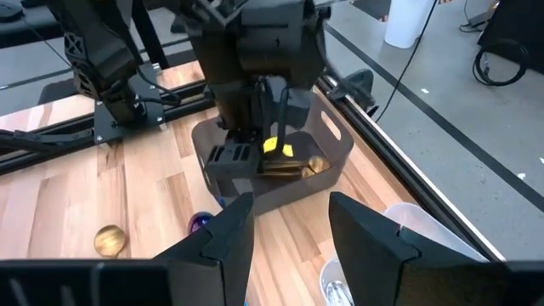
Of the pair point 122,118 and point 524,150, the one farther out is point 524,150.
Point 30,51 and point 524,150 sit about 12.9 feet from each other.
When point 465,187 and point 304,70 are compared by distance to the camera, the closer is point 304,70.
From the viewpoint of this photo, point 30,51 is 8.5 feet away.
Measured point to point, point 195,167 and point 490,178 are 5.0 feet apart.
The camera sees point 195,167 at a depth of 1.5 feet.
Point 490,178 sits 4.4 feet from the camera.
